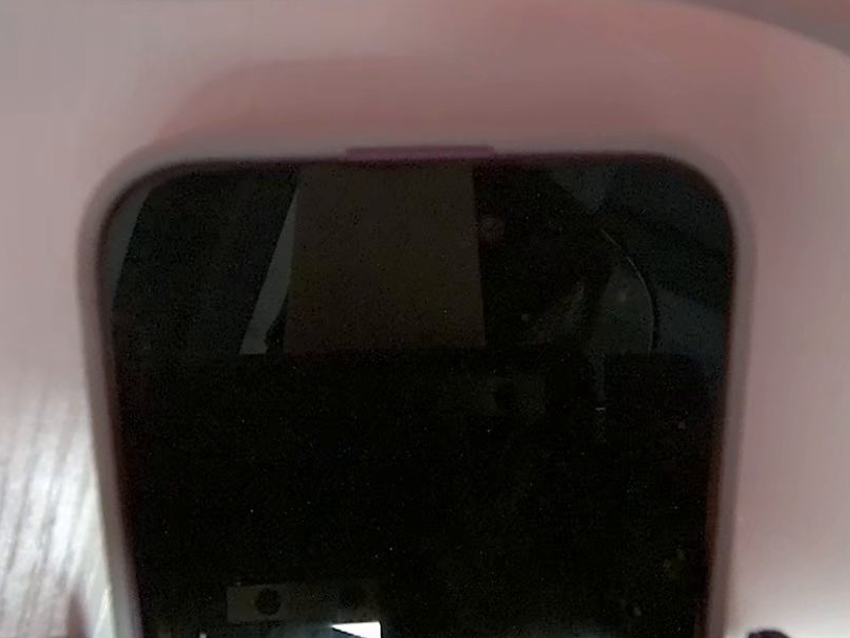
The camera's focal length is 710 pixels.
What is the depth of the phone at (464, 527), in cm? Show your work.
True span ≈ 8.0 cm
Endpoints: (108, 527), (720, 527)
Span in pixels = 720 - 108 = 612 px
Distance = focal length × true span / span in pixels = 710 × 8.0 / 612 = 9.3 cm
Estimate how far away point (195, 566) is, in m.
0.090
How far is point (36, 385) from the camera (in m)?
0.088
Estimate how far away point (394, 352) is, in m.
0.087
